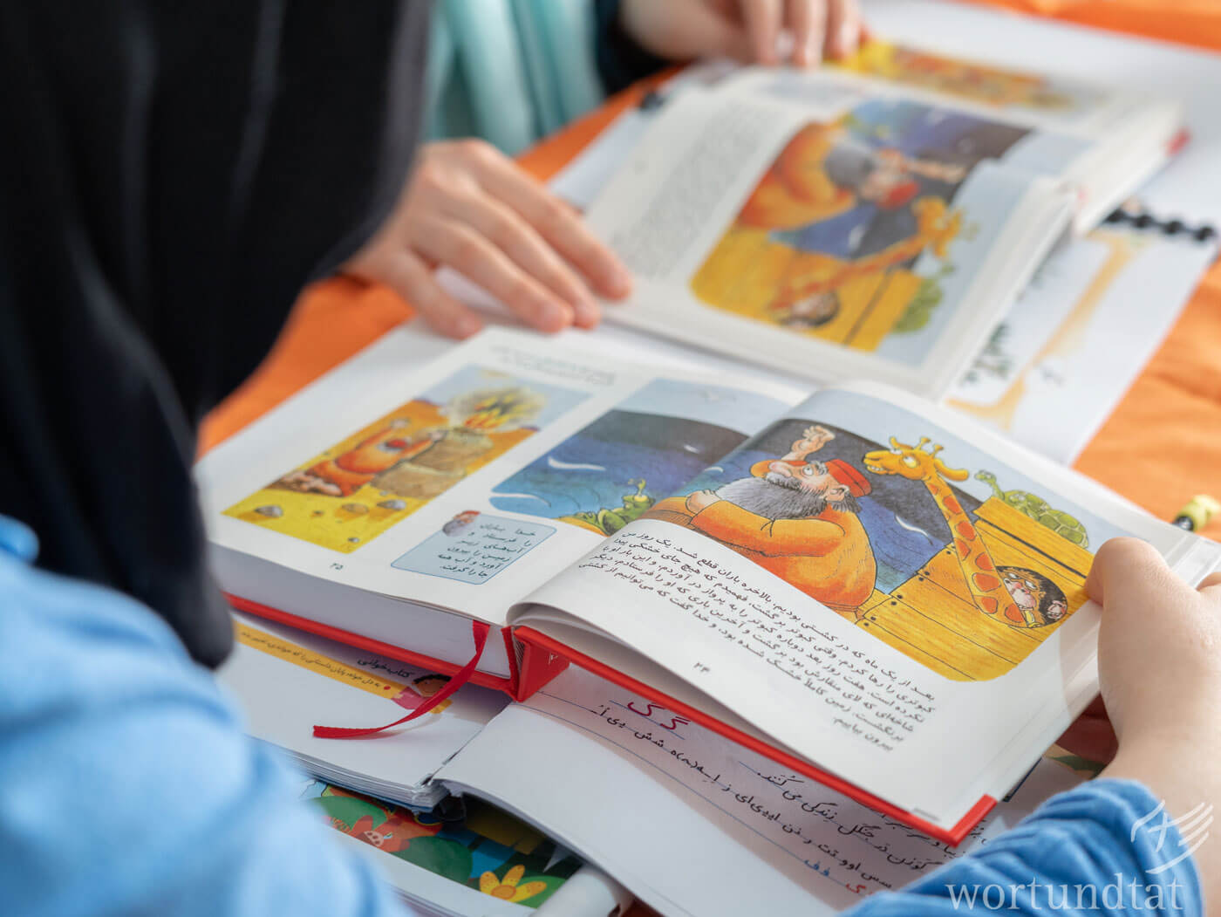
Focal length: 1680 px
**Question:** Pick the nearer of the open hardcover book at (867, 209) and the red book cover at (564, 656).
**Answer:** red book cover

